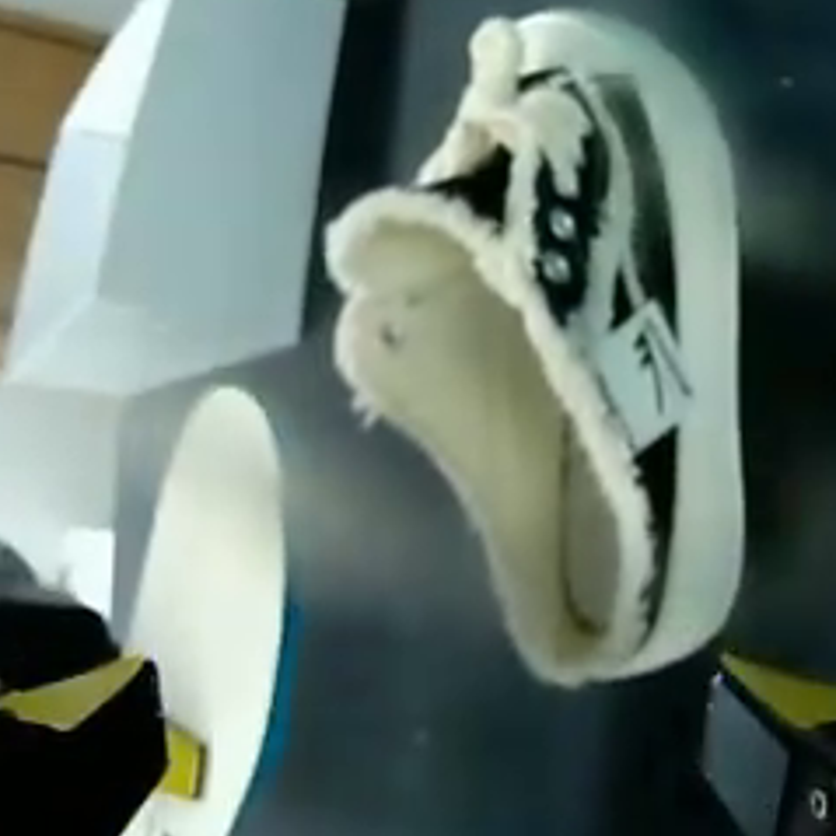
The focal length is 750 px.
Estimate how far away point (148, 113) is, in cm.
41.6
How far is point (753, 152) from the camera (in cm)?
24.7
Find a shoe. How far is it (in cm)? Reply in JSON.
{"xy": [543, 299], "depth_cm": 18.5}
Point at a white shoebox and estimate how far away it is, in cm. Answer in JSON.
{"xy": [169, 257], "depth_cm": 42.4}
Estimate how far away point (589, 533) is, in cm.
25.5
